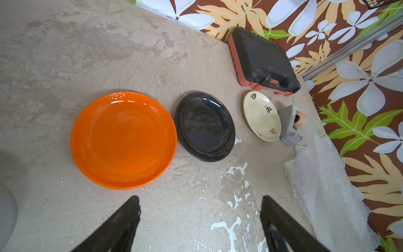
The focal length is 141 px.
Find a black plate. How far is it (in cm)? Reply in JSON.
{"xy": [205, 126], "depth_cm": 31.5}
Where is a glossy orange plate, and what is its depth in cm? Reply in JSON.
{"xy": [122, 139], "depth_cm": 23.0}
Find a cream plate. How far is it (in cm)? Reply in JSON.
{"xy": [261, 116], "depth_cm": 44.1}
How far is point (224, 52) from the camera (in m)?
0.470
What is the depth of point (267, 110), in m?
0.463
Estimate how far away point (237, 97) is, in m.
0.419
